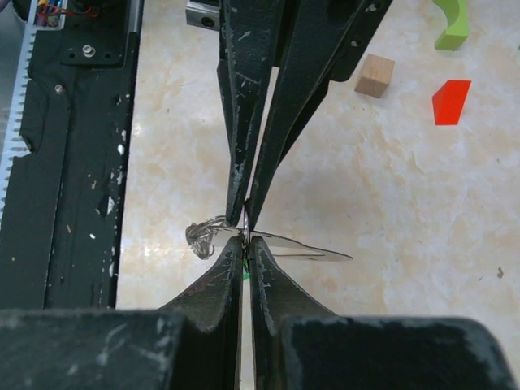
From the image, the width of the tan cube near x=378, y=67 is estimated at 3.2 centimetres.
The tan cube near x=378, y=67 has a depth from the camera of 36.9 centimetres.
